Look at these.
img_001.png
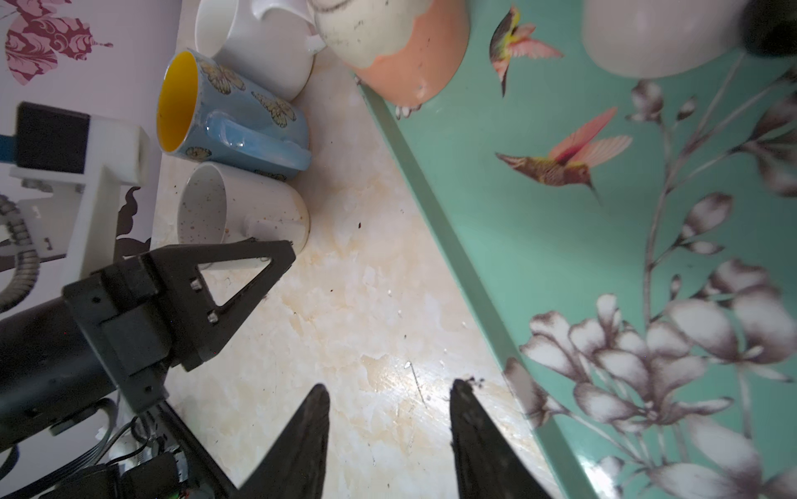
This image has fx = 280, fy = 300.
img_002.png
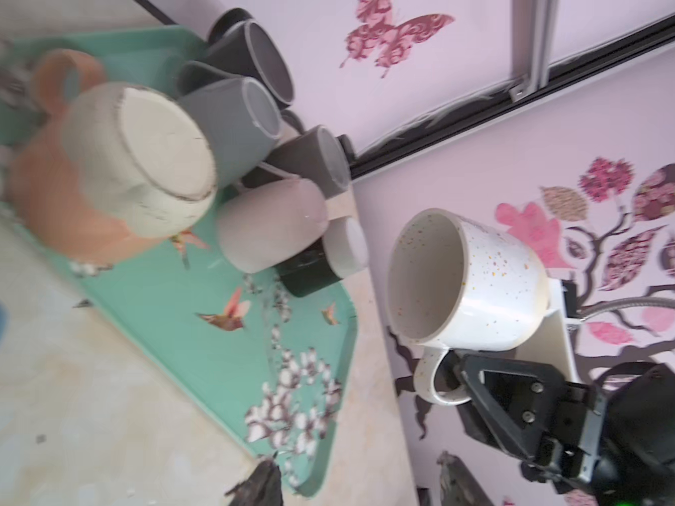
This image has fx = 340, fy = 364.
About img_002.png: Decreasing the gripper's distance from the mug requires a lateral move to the right.
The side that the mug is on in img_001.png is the left.
